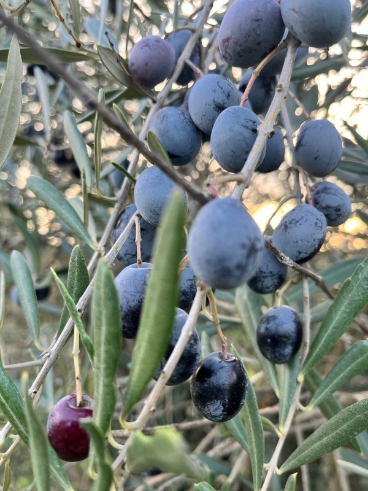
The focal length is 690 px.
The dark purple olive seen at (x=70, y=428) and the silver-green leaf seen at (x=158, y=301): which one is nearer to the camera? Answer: The silver-green leaf
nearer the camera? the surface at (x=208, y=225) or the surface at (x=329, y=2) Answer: The surface at (x=208, y=225)
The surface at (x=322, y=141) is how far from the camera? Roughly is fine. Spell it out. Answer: Two hundred seventy-five millimetres
